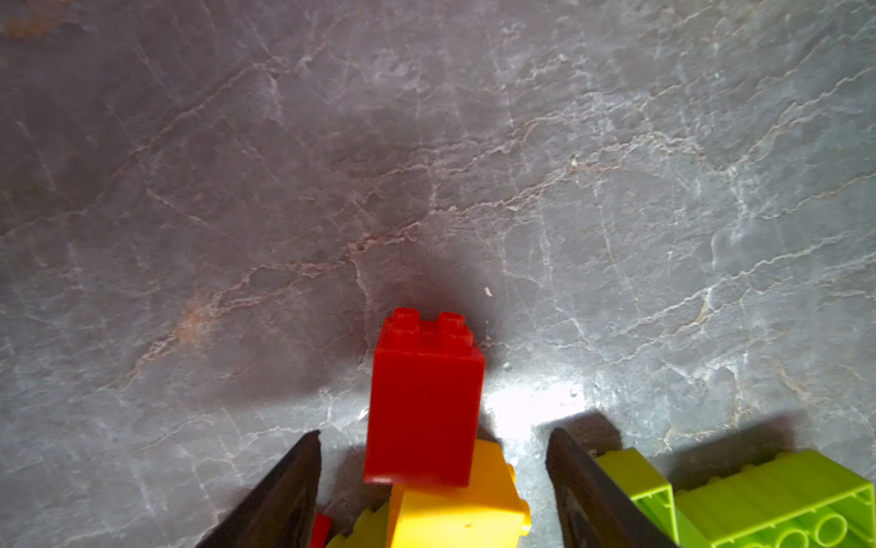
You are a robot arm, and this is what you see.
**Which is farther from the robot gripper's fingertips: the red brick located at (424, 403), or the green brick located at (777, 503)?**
The green brick.

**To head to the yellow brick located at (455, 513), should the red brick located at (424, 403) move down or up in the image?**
Down.

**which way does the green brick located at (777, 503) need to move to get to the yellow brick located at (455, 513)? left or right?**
Left.

